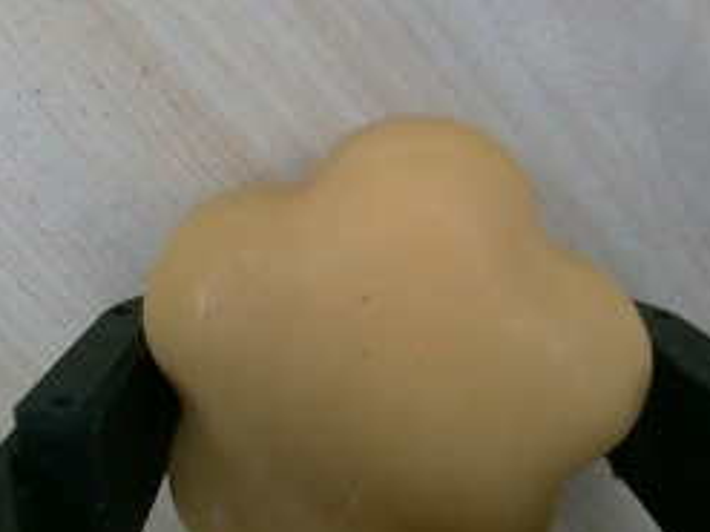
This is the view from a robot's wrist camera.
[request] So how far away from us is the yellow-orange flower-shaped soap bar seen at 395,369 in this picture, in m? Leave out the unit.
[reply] 0.067
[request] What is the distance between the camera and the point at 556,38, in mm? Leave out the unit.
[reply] 103
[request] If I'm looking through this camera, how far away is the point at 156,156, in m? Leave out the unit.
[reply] 0.102
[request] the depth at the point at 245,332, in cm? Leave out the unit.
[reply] 6.8
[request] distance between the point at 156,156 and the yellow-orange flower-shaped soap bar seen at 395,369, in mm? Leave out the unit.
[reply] 59
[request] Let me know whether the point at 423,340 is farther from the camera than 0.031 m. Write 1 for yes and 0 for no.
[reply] 1
